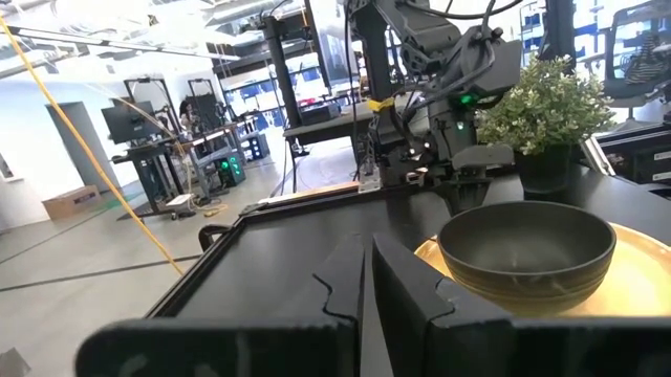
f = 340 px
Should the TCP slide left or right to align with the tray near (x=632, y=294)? right
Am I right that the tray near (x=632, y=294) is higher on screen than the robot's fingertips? no
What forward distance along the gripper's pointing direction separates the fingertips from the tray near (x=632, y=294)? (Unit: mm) 160 mm
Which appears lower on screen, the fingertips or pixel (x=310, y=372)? pixel (x=310, y=372)
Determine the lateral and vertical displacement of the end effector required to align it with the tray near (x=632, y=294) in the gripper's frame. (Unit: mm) 258 mm to the right and 138 mm down
